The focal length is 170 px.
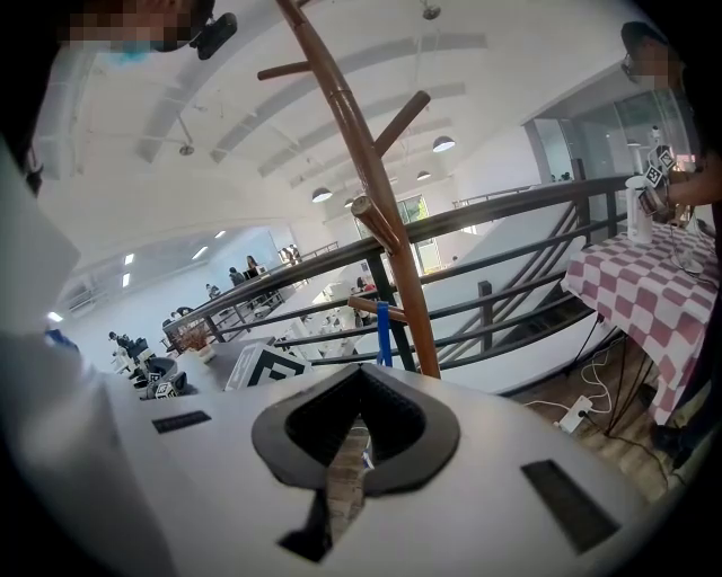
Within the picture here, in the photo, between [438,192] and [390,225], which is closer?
[390,225]

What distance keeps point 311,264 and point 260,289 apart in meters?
0.33

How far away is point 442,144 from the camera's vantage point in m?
2.75

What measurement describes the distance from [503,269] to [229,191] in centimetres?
521.4

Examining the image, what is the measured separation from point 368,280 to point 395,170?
423.0cm

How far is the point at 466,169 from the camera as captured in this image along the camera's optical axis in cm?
409.4

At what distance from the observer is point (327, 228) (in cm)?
609.5

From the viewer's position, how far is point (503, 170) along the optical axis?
9.064 feet

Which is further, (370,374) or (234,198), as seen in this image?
(234,198)

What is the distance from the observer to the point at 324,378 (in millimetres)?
85

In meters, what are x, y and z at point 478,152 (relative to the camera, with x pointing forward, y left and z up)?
(3.194, -2.961, 3.305)

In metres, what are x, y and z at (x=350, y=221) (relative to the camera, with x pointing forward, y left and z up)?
(6.702, 0.487, 2.495)

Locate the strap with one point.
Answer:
(384, 337)

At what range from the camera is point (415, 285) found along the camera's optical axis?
0.21 meters

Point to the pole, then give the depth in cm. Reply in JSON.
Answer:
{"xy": [372, 179], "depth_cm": 17.3}

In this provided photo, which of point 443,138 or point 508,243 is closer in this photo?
point 508,243

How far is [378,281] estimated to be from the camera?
2.216 ft

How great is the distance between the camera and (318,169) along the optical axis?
4409 millimetres

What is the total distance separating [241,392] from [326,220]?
21.536 feet
